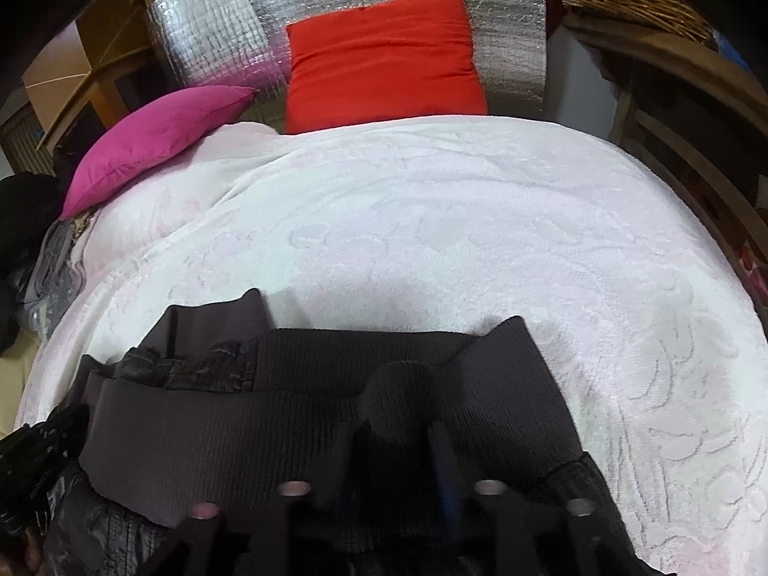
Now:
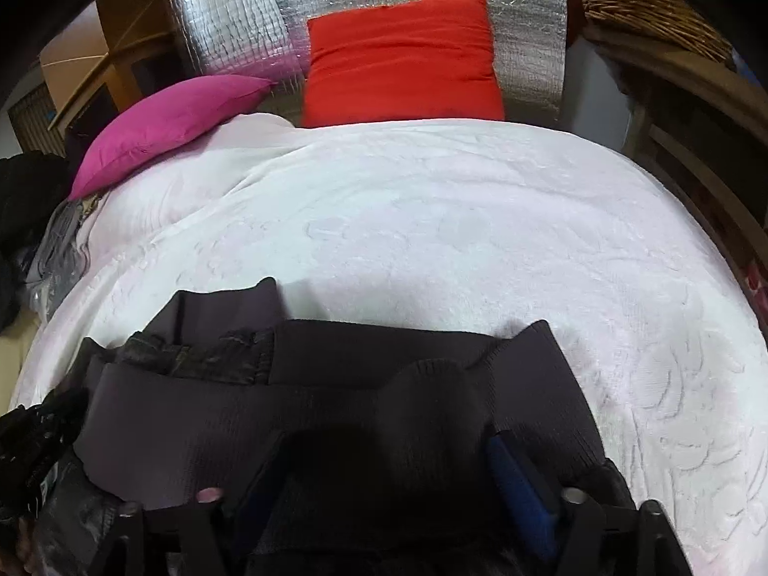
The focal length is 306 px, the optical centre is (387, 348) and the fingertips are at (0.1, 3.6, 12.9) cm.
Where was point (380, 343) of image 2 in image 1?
[358, 347]
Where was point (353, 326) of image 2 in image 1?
[331, 333]
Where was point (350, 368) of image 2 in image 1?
[330, 373]
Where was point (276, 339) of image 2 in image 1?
[260, 348]
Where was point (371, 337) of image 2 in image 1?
[348, 342]
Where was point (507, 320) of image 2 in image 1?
[485, 318]
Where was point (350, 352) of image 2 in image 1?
[331, 357]
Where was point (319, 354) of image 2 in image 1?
[301, 361]
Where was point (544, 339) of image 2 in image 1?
[519, 335]
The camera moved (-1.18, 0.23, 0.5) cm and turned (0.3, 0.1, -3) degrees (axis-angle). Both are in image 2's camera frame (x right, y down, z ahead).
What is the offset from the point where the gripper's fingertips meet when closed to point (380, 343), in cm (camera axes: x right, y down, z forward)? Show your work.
In image 1: (358, 347)
Lens distortion: small
Corrected for the turn = (358, 347) rotated by (-0.3, -0.1, 3) degrees = (358, 347)
Shift in x = 358 - 380 = -22 px
Pixels from centre = 358 - 387 = -29 px
Depth = (focal length · move right - pixels from centre · move ahead) / shift = (306 · (-1.18) - (-29) · 0.5) / (-22) = (-361.08 - (-14.5)) / (-22) = -346.58 / (-22) = 15.8 cm
Right of the camera = (x - centre x) · depth / focal length = (380 - 387) · 15.8 / 306 = -0.4 cm
Down from the camera = (y - centre y) · depth / focal length = (343 - 348) · 15.8 / 306 = -0.3 cm
From the fingertips = (right, down, depth) - fingertips = (-0.4, -0.3, 15.8) - (0.1, 3.6, 12.9) = (-0.5, -3.9, 2.9) cm
Between the fingers? no
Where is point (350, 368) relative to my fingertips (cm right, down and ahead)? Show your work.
In image 1: (330, 373)
Lens distortion: small
Corrected for the turn = (330, 373) rotated by (-0.3, -0.1, 3) degrees = (328, 372)
Shift in x = 328 - 350 = -22 px
Pixels from centre = 328 - 387 = -59 px
Depth = (focal length · move right - pixels from centre · move ahead) / shift = (306 · (-1.18) - (-59) · 0.5) / (-22) = (-361.08 - (-29.5)) / (-22) = -331.58 / (-22) = 15.1 cm
Right of the camera = (x - centre x) · depth / focal length = (350 - 387) · 15.1 / 306 = -1.8 cm
Down from the camera = (y - centre y) · depth / focal length = (368 - 348) · 15.1 / 306 = 1.0 cm
From the fingertips = (right, down, depth) - fingertips = (-1.8, 1.0, 15.1) - (0.1, 3.6, 12.9) = (-1.9, -2.6, 2.2) cm
Between the fingers? no
